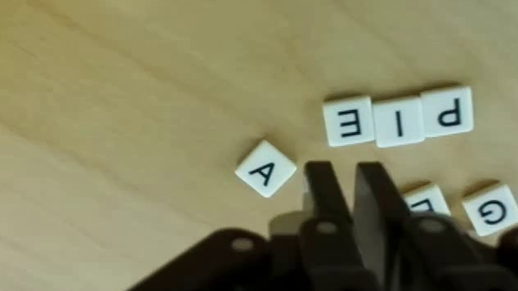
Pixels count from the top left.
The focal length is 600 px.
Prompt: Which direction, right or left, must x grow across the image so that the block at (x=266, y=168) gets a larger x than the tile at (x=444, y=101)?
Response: Left

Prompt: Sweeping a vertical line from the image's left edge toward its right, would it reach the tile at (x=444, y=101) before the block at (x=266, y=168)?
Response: No

